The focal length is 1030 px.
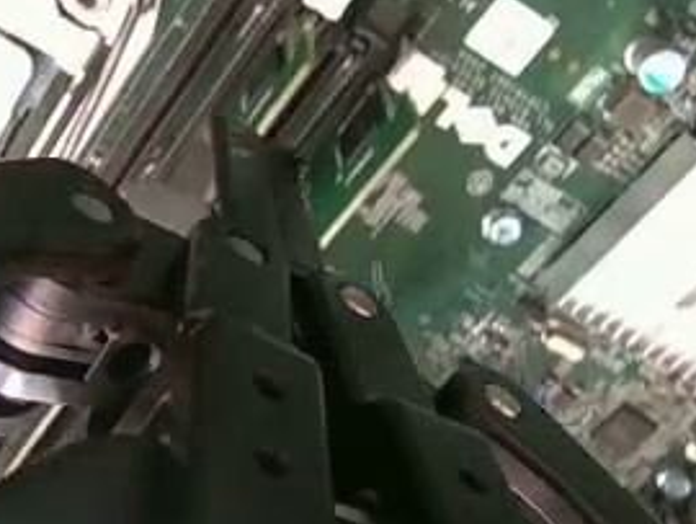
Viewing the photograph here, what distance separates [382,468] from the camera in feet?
0.340

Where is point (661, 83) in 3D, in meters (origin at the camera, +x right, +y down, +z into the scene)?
(0.056, -0.033, 0.198)

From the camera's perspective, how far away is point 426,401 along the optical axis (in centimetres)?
12.1

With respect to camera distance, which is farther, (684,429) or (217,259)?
(684,429)

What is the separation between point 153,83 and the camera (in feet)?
0.645

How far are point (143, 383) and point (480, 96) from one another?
0.378 ft

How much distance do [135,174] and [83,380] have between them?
10.1 centimetres

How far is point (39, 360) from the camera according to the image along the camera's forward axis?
11.0 centimetres

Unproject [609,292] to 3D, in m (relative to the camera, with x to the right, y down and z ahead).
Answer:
(0.053, 0.006, 0.222)

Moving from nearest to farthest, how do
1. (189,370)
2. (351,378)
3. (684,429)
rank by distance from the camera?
(189,370)
(351,378)
(684,429)

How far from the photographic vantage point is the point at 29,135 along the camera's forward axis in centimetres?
19.7

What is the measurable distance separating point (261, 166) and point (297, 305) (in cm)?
3.1

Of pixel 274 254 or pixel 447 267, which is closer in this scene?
pixel 274 254

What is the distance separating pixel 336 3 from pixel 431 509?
0.105 metres

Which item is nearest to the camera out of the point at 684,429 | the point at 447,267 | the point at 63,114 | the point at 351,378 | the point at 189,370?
the point at 189,370

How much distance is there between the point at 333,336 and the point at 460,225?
0.333 ft

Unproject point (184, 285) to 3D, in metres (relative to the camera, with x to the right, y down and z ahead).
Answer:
(-0.020, 0.003, 0.121)

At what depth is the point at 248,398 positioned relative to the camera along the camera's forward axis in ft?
0.306

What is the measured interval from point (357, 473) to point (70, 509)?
3.7 centimetres

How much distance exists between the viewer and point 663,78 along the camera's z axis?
0.198 metres

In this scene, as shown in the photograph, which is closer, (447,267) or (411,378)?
(411,378)

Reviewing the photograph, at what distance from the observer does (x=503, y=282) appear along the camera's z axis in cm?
23.2

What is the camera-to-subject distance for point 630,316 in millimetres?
227
